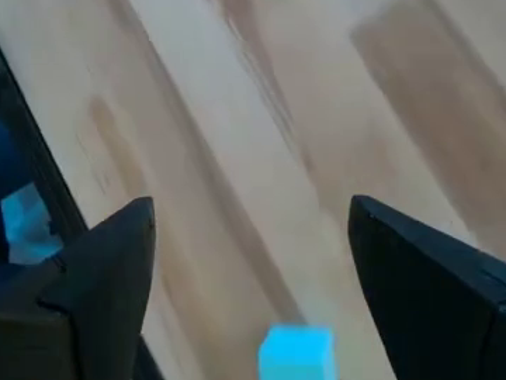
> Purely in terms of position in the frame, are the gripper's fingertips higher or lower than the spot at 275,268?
higher
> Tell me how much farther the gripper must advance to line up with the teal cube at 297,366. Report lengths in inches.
2.3
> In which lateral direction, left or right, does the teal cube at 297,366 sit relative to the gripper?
right
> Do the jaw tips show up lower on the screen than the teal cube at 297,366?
no
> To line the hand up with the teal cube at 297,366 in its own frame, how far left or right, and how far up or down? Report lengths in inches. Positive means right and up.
(1.0, -4.3)
